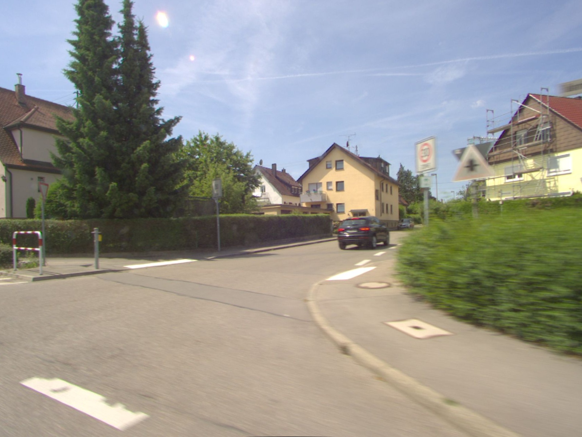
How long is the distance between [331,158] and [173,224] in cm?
3302

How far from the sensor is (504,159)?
32.3 m

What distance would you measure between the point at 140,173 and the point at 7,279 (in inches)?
263

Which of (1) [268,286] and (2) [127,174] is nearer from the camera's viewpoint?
(1) [268,286]

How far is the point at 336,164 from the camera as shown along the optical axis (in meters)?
46.4

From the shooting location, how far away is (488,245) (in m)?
4.76

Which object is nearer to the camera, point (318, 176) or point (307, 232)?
point (307, 232)

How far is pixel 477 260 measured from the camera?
4.72 metres

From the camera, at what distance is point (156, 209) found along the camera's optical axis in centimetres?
1683

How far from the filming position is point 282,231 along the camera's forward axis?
76.7 ft

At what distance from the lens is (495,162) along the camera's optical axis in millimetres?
32954

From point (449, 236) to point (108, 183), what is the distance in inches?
556

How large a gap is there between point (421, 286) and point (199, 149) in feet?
73.6

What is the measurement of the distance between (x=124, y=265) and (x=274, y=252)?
7096mm

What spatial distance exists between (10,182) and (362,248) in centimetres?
2198

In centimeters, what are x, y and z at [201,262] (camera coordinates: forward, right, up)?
(1380, -347, -166)

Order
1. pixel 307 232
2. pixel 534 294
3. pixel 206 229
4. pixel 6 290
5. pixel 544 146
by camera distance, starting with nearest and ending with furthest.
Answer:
pixel 534 294
pixel 6 290
pixel 206 229
pixel 307 232
pixel 544 146

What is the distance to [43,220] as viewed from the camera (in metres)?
15.9

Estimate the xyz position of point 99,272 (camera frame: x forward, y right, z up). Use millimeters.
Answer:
(11298, -6097, -1652)

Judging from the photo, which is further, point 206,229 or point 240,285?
point 206,229

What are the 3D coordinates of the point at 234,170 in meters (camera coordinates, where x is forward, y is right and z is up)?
(25.83, -4.11, 3.33)

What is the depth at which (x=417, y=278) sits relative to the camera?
20.6 ft

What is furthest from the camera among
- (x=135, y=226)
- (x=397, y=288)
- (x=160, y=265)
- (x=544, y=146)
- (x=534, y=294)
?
(x=544, y=146)
